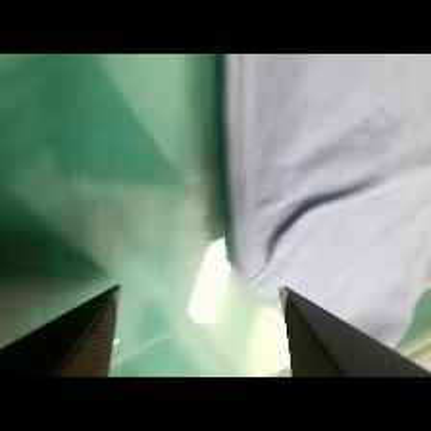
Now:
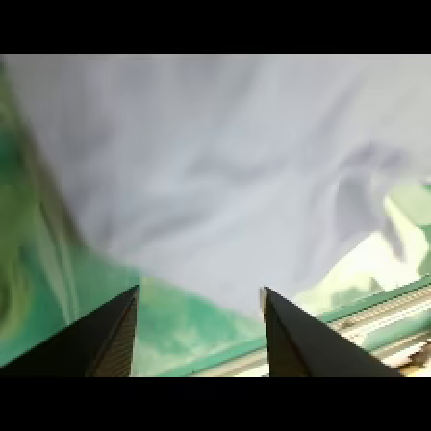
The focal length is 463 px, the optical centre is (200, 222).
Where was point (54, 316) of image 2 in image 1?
out of view
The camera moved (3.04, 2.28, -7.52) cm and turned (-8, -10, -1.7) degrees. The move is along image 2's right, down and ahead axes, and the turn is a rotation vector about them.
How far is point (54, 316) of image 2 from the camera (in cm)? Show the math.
In image 1: out of view, so can't triangulate
Depth ~ 31.2 cm
